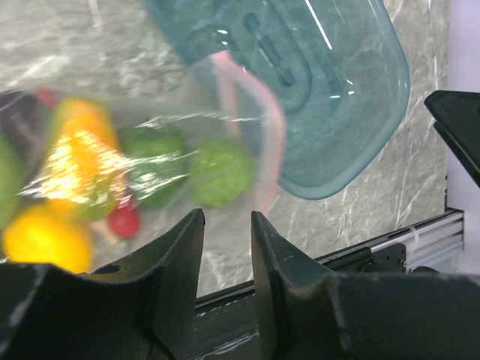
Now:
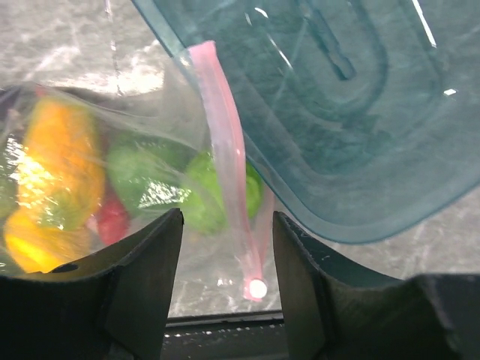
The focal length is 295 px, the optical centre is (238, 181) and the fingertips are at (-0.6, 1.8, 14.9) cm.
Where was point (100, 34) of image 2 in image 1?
[90, 46]
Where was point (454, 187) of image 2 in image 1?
[360, 160]
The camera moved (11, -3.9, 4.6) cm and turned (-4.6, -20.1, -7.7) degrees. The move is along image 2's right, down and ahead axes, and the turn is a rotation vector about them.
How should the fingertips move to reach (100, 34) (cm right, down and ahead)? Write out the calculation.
Same point in image 1: (90, 46)
Lens distortion: small
With the camera's turn undone = (90, 46) rotated by (4.6, 20.1, 7.7) degrees = (220, 19)
Parallax in x = 220 - 100 = 120 px
Pixels from centre = 220 - 238 = -18 px
Depth = (focal length * move right - pixels from centre * move ahead) / parallax = (295 * 11 - (-18) * 4.6) / 120 = (3245 - (-82.8)) / 120 = 3327.8 / 120 = 27.7 cm
Right of the camera ≈ -13.2 cm
Down from the camera ≈ -14.0 cm
From the fingertips = (right, down, depth) - fingertips = (-13.2, -14.0, 27.7) - (-0.6, 1.8, 14.9) = (-12.6, -15.8, 12.8) cm
Would the fingertips close on that exact spot? no
